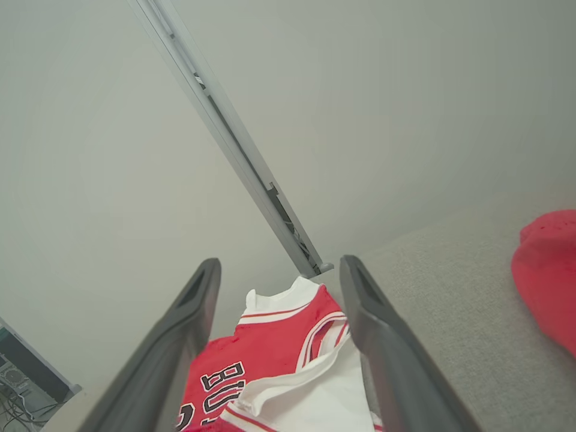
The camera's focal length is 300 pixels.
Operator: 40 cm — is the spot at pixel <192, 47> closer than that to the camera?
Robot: nope
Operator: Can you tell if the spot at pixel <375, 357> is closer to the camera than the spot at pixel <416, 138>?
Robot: yep
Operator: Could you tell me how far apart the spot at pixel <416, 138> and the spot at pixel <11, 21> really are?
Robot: 90.7 cm
